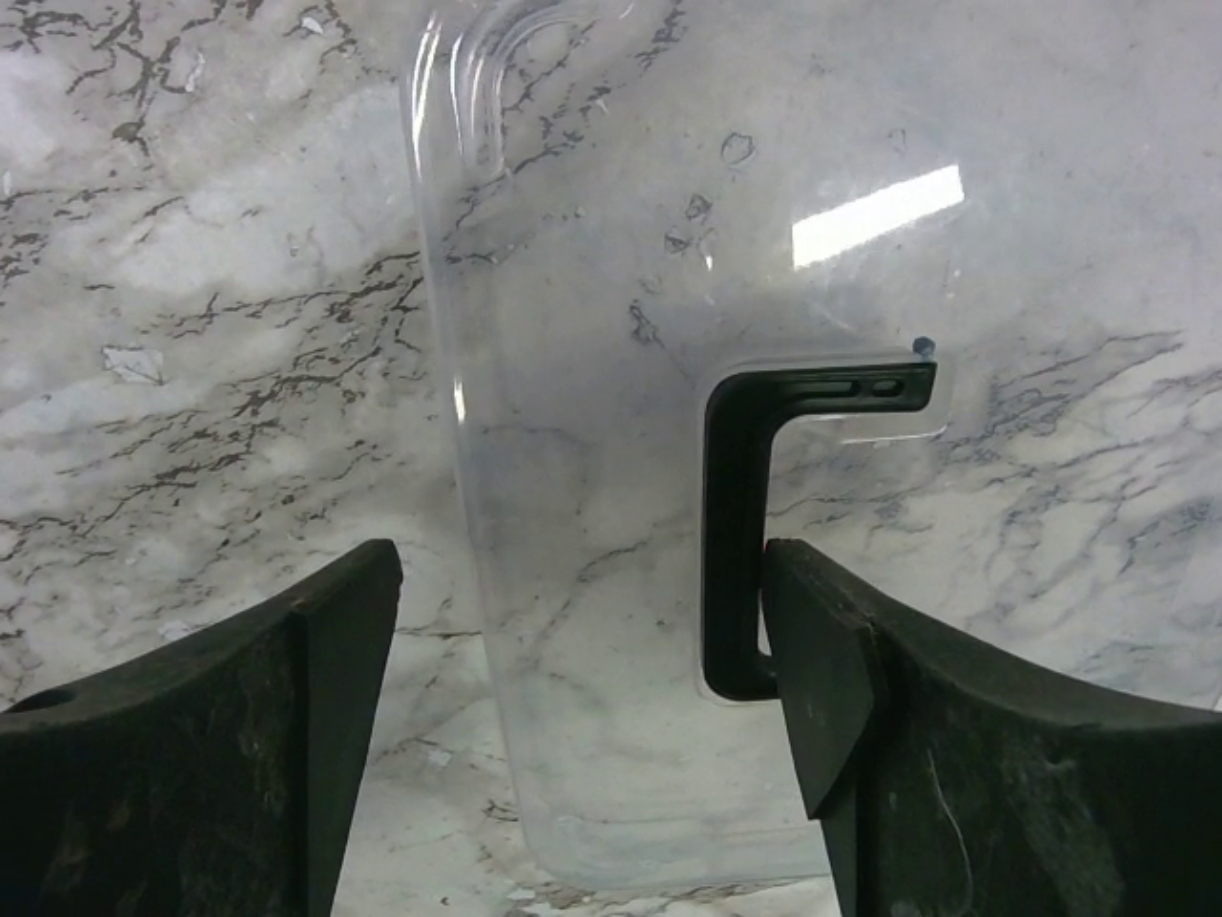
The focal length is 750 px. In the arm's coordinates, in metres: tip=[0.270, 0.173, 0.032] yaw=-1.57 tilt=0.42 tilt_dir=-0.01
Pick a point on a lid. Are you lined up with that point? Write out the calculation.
Lid: pixel (676, 195)
Where the gripper would land: (581, 507)
Gap right in the image ≈ 0.018 m
Gap up in the image ≈ 0.065 m
Image right, in the arm's axes = (cos(yaw), sin(yaw)) = (cos(-1.57), sin(-1.57)) = (0.001, -1.000)
Image up, in the arm's axes = (-sin(yaw), cos(yaw)) = (1.000, 0.001)
Move = gap right × image right + gap up × image up = 0.018 × (0.001, -1.000) + 0.065 × (1.000, 0.001) = (0.065, -0.018) m
New position = tip + move = (0.270, 0.173) + (0.065, -0.018) = (0.335, 0.155) m
Length of the move = √(0.065² + (-0.018)²) = 0.067 m
Lined up (within 0.02 m)? 0.067 ≥ 0.02, so no
